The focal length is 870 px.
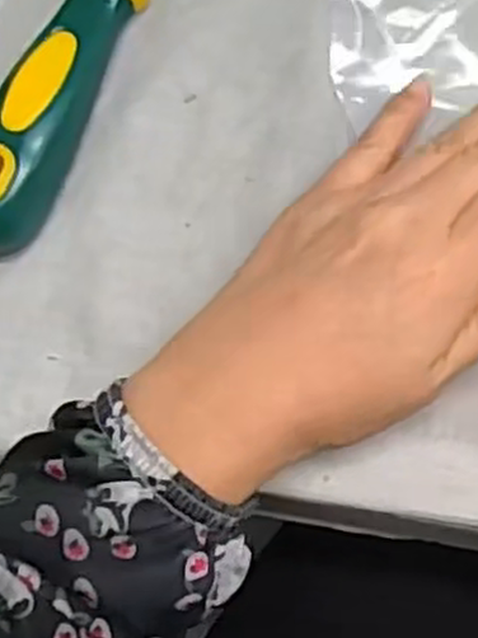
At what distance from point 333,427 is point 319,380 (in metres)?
0.016

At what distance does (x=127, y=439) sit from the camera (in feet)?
0.809

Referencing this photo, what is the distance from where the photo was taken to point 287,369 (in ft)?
0.799

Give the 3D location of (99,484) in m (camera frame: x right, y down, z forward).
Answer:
(-0.037, 0.046, 0.242)

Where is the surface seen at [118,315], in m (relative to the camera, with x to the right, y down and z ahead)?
(-0.039, 0.000, 0.299)

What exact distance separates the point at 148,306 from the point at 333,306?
0.077 metres

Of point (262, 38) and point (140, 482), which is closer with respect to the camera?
point (140, 482)

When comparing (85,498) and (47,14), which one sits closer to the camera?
(85,498)

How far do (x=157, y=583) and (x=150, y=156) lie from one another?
0.148 meters

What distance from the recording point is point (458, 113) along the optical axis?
0.949 ft

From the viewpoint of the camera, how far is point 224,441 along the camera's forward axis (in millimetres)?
242

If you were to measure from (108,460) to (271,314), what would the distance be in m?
0.061

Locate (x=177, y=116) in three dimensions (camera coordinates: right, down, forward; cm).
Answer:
(-2.1, -7.0, 31.4)

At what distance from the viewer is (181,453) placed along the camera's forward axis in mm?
240

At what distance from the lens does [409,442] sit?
0.920ft

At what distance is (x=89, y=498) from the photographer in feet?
0.780

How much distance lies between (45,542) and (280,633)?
236mm

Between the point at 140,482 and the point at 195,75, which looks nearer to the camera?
the point at 140,482

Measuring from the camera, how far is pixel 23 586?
24.2cm

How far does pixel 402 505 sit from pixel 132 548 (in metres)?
0.091

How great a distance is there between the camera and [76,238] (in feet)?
1.003
